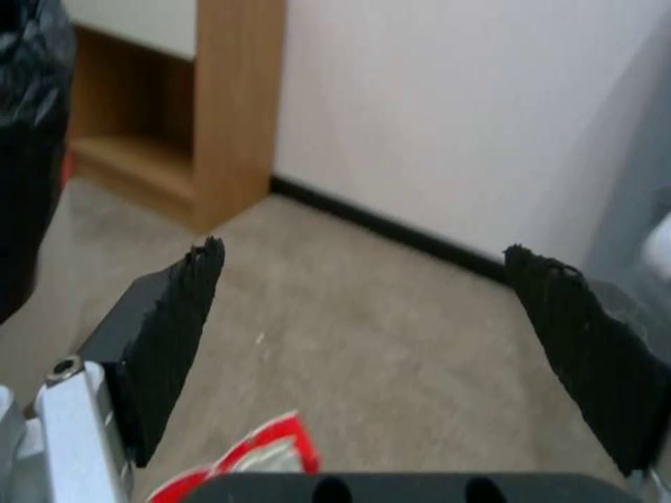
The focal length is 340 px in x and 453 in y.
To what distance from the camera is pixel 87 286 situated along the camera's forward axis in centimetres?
56.2

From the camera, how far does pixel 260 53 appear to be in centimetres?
81.9

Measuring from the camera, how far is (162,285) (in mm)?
91

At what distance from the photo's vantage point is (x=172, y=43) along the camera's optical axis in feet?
2.114

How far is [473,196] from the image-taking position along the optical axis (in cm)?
85.9

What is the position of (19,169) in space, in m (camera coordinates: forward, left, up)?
(0.206, 0.193, 0.038)

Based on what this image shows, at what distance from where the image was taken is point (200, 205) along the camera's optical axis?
2.438 feet

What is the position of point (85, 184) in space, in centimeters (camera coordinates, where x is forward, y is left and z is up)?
(83.2, 62.1, 12.7)

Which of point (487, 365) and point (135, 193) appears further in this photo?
point (135, 193)

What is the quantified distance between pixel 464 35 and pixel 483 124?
160mm

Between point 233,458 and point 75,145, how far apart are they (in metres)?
0.773

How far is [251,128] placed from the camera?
33.65 inches

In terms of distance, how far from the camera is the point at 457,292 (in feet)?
2.680

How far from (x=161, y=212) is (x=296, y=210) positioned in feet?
1.134

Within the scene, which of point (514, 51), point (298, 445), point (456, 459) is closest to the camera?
point (298, 445)

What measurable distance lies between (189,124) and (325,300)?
2.194 ft

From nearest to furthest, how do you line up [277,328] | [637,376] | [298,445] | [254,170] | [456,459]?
[637,376] → [298,445] → [456,459] → [277,328] → [254,170]

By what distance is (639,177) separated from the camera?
2.382 ft

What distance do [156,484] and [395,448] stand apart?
289 millimetres

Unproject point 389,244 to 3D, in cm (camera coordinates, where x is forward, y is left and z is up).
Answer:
(93.4, -14.4, 1.8)

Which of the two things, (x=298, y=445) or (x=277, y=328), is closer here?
(x=298, y=445)

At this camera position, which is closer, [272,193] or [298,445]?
[298,445]

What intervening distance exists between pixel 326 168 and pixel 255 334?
0.499 metres
